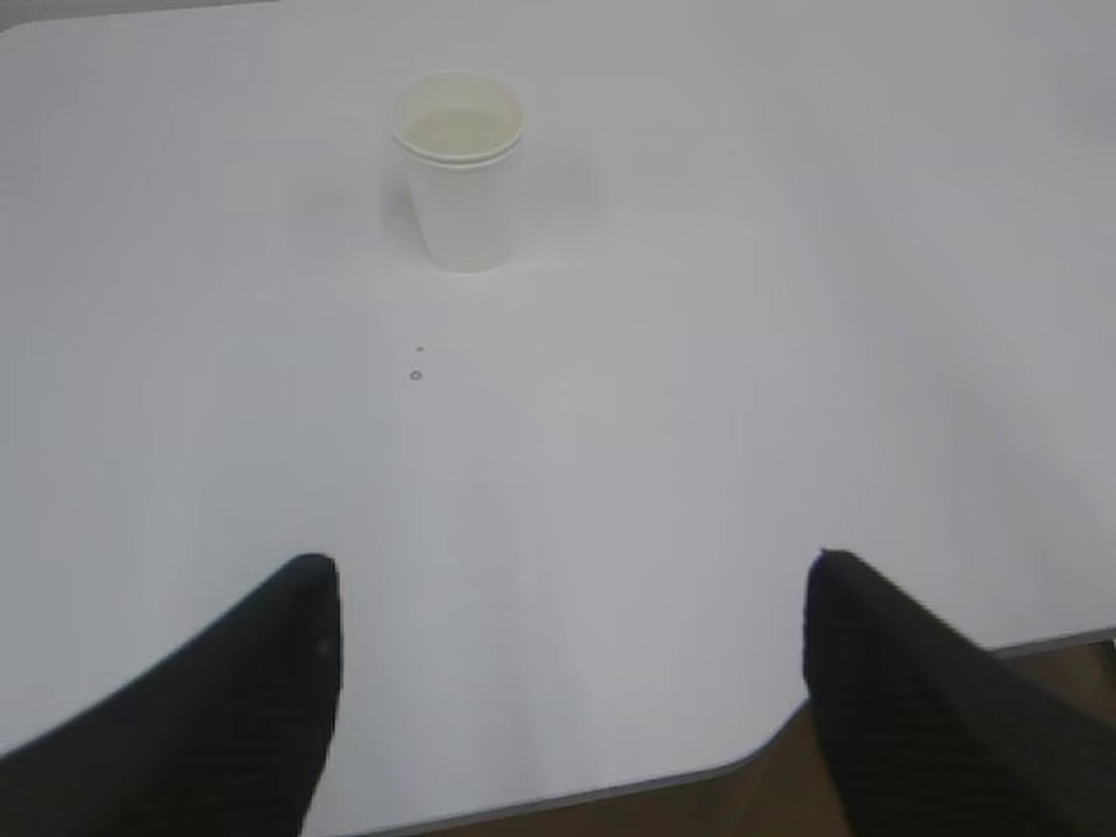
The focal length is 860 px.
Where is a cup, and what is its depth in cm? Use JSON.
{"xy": [455, 121], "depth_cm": 46.2}
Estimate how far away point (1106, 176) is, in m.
0.542
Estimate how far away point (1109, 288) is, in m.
0.484
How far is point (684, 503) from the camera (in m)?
0.403
